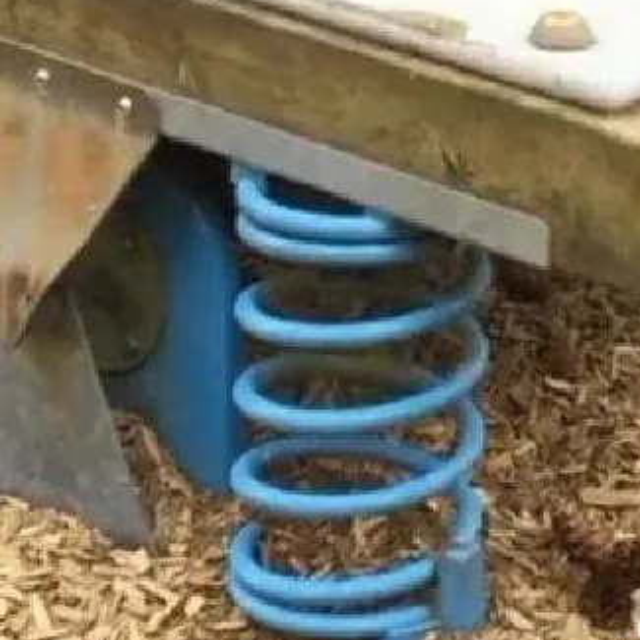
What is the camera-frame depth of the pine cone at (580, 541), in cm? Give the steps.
Opposite edges: (552, 513), (604, 559)
True size across the view ≈ 6.3 cm
Apparent size = sqrt((604 - 552)^2 + (559 - 513)^2) = 69 px
Focal length ≈ 2770 px
Depth = focal length * true size / apparent size = 2770 * 6.3 / 69 = 252.9 cm
